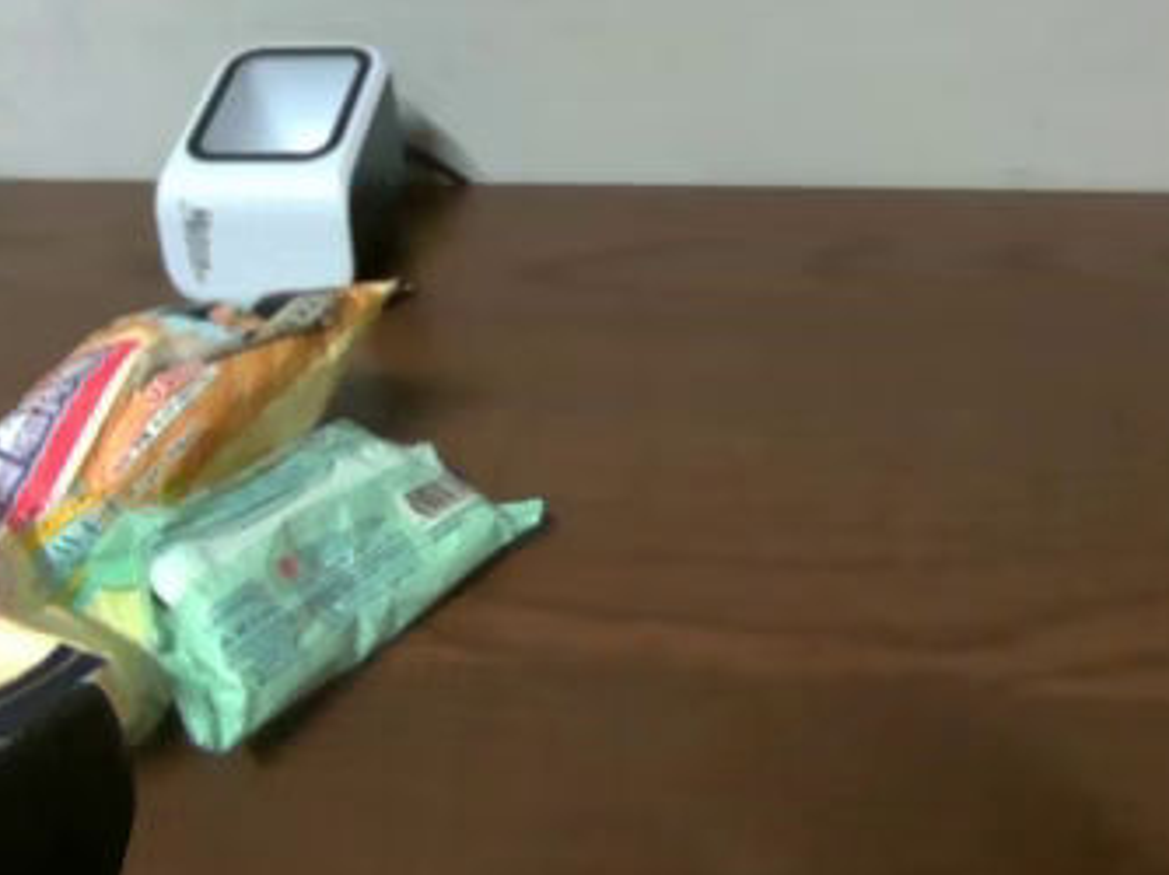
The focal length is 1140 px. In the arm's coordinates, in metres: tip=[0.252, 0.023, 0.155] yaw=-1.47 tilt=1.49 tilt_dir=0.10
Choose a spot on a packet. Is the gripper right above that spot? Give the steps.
Packet: at (295, 561)
Spot straight below the gripper: below the image
Gap right in the image: about -0.112 m
Gap up in the image: about 0.179 m
Image right, in the arm's axes = (cos(yaw), sin(yaw)) = (cos(-1.47), sin(-1.47)) = (0.101, -0.995)
Image up, in the arm's axes = (-sin(yaw), cos(yaw)) = (0.995, 0.101)
Move = gap right * image right + gap up * image up = -0.112 * (0.101, -0.995) + 0.179 * (0.995, 0.101) = (0.167, 0.130) m
Goal = tip + move = (0.252, 0.023) + (0.167, 0.130) = (0.419, 0.153) m
Distance to move = sqrt(0.167^2 + 0.130^2) = 0.212 m
Lined up (within 0.02 m)? 0.212 >= 0.02, so no
